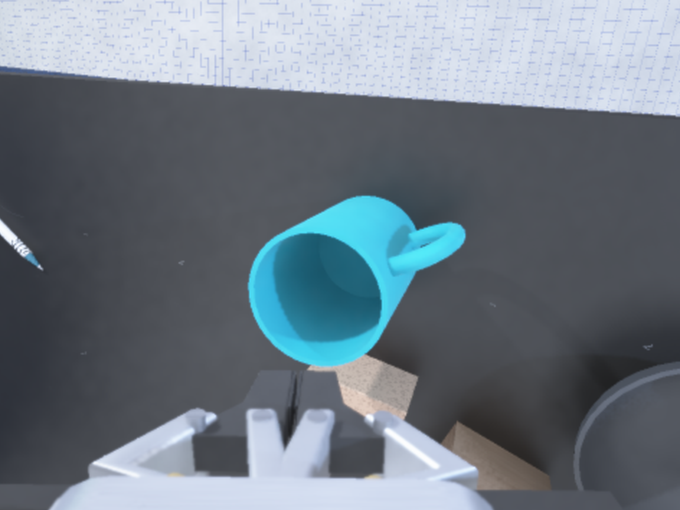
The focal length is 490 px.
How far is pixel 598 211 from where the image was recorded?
30.1 centimetres

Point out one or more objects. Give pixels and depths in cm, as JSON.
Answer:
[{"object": "mug", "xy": [334, 284], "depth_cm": 35.9}, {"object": "box", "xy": [373, 386], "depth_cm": 33.5}]

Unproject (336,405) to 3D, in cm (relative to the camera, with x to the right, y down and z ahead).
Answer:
(-0.1, 3.7, 12.0)

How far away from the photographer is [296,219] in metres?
0.361

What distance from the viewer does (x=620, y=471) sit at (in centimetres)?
32.7

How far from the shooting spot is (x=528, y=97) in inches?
34.91

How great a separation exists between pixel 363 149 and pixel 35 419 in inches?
17.73

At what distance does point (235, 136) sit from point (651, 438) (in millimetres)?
348

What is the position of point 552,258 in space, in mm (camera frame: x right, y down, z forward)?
(134, 2, 316)

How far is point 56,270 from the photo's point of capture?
1.457 feet

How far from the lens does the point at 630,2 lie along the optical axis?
81.1 centimetres

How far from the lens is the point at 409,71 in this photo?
934 millimetres

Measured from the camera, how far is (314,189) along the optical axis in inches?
13.83
